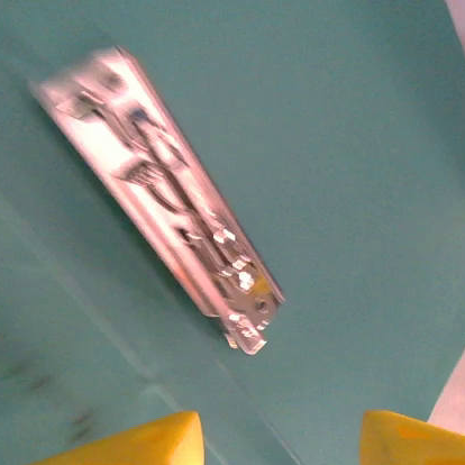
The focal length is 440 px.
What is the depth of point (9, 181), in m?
0.115
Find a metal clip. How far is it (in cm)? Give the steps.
Pixel: (105, 103)
Endpoints: (76, 67), (270, 318)
Apparent span = sqrt((270 - 76)^2 + (318 - 67)^2) = 317 px
Real span: about 9.9 cm
Distance from the camera = focal length * real span / apparent span = 440 * 9.9 / 317 = 13.7 cm
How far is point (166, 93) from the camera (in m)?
0.142
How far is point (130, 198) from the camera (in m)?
0.128
